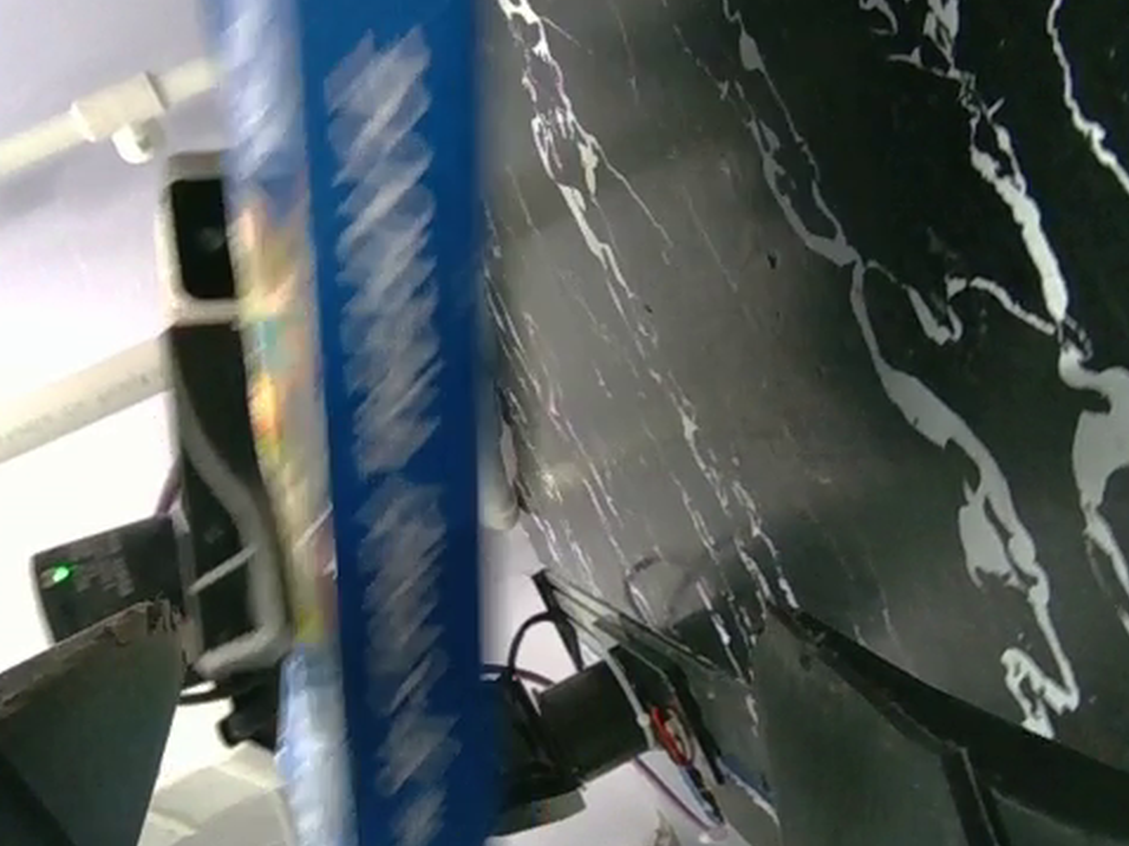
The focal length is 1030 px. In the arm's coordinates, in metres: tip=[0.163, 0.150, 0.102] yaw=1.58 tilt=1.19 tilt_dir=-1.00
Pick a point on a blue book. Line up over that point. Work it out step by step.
Blue book: at (341, 1)
Going straight down, the gripper lands at: (991, 363)
Offset right in the image ≈ -0.061 m
Offset up in the image ≈ 0.054 m
Image right, in the arm's axes = (cos(yaw), sin(yaw)) = (cos(1.58), sin(1.58)) = (-0.009, 1.000)
Image up, in the arm's axes = (-sin(yaw), cos(yaw)) = (-1.000, -0.009)
Move = offset right · image right + offset up · image up = -0.061 · (-0.009, 1.000) + 0.054 · (-1.000, -0.009) = (-0.053, -0.061) m
Goal = tip + move = (0.163, 0.150) + (-0.053, -0.061) = (0.110, 0.089) m
Distance to move = √((-0.053)² + (-0.061)²) = 0.081 m
Lined up before the move (within 0.02 m)? 0.081 ≥ 0.02, so no
